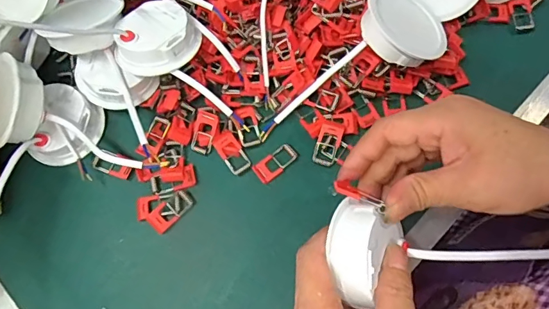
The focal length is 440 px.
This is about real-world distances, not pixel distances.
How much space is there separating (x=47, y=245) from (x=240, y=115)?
188 millimetres

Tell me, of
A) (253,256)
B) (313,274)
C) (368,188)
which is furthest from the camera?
(253,256)

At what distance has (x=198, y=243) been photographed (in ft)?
1.114

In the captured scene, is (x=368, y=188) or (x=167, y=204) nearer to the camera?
(x=368, y=188)

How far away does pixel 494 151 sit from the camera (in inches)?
9.32

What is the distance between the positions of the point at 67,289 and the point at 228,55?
0.224 m

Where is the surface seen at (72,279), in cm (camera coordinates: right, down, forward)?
(-15.7, 9.7, 34.0)

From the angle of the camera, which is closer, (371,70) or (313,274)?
(313,274)

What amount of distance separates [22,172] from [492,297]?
1.278 ft

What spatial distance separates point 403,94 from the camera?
0.361 meters

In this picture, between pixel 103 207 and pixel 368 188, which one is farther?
pixel 103 207

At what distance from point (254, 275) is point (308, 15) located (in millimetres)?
219

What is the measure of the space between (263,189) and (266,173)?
0.044 ft

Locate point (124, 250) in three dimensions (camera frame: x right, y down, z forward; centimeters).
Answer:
(-11.9, 7.6, 34.5)

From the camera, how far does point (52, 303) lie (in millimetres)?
334

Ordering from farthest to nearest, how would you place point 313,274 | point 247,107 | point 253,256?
1. point 247,107
2. point 253,256
3. point 313,274

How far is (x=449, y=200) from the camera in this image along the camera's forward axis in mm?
252

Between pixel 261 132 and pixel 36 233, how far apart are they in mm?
201

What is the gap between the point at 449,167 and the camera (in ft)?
0.834

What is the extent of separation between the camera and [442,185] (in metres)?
0.252

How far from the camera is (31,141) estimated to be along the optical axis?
34.9 cm

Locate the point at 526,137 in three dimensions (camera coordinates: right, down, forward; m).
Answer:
(0.136, -0.009, 0.236)

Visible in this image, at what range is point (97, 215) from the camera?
0.357 m
